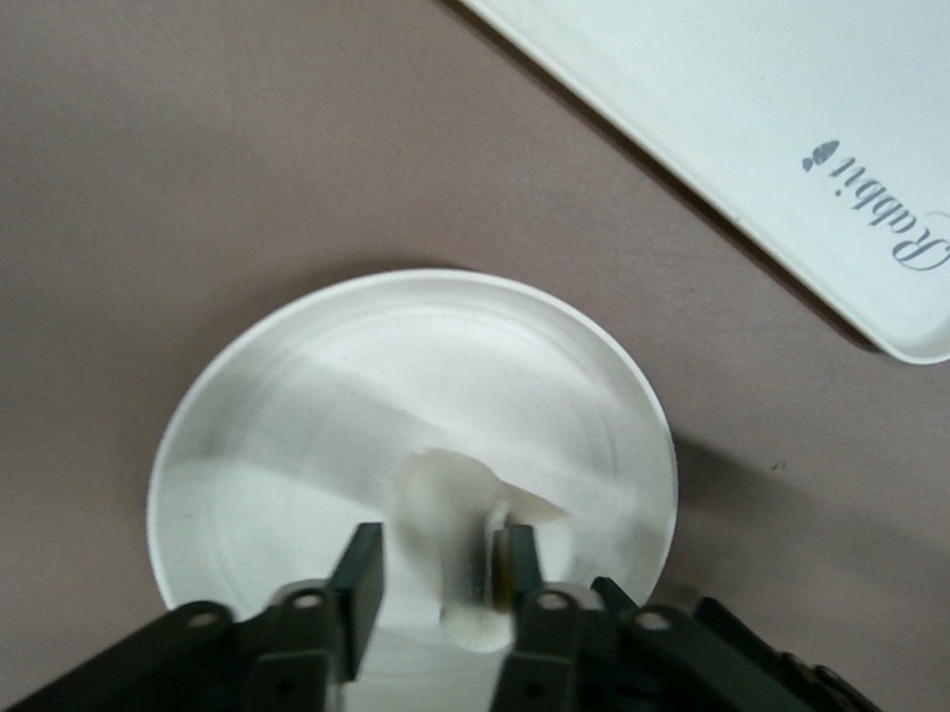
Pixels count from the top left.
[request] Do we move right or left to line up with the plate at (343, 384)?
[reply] Going by the photo, left.
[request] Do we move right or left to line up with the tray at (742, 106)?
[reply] Going by the photo, right.
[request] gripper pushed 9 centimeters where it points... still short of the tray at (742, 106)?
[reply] no
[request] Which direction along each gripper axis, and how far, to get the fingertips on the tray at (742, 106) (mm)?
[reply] The gripper should go 106 millimeters right, 151 millimeters up and 57 millimeters forward.
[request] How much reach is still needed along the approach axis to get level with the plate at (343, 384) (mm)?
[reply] The plate at (343, 384) is 52 millimeters ahead.
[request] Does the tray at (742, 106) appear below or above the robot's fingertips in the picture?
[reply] The tray at (742, 106) appears above the robot's fingertips in the picture.
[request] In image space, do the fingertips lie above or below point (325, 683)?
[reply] The fingertips appear above point (325, 683) in the camera image.
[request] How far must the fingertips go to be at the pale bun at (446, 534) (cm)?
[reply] About 2.1 centimeters.
